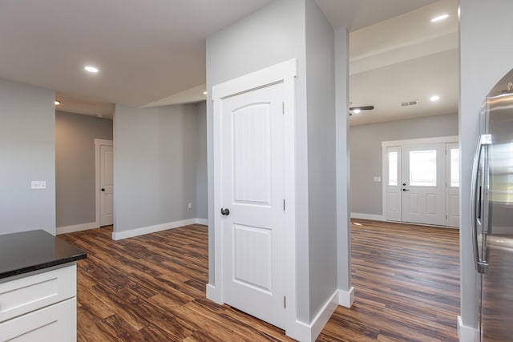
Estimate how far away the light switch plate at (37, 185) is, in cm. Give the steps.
Edges: (30, 185), (46, 185)
True size ~ 25.1 cm
Size in the image = 46 - 30 = 16 px
Focal length ~ 240 px
Depth = focal length * true size / size in the image = 240 * 25.1 / 16 = 376.5 cm
